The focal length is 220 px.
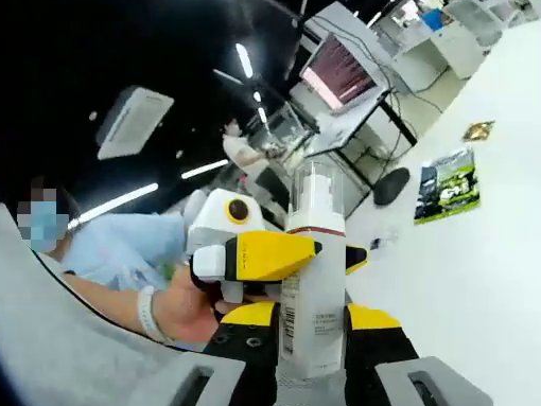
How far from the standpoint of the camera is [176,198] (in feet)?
15.518

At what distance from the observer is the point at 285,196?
2399 millimetres

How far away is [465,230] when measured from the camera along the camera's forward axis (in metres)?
0.197

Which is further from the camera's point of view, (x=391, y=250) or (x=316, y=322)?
(x=391, y=250)

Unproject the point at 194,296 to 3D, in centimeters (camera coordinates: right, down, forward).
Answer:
(-6.6, 7.6, 16.9)

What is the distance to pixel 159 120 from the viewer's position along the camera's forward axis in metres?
2.602

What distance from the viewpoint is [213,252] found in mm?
129

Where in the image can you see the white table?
(507, 254)

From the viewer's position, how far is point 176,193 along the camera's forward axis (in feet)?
15.387

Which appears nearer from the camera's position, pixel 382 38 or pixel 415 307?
pixel 415 307

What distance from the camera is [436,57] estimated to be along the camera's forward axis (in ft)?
7.053

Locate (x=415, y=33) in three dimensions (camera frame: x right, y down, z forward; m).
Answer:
(1.744, -2.254, 1.819)

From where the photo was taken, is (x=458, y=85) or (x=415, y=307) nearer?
(x=415, y=307)

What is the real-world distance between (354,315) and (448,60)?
3.043m

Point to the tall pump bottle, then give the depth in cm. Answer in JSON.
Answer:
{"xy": [313, 286], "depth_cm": 9.4}

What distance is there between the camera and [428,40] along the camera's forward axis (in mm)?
2046

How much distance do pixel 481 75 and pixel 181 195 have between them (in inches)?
201.08

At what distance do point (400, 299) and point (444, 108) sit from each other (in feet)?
8.204

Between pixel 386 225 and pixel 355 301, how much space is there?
0.484 ft
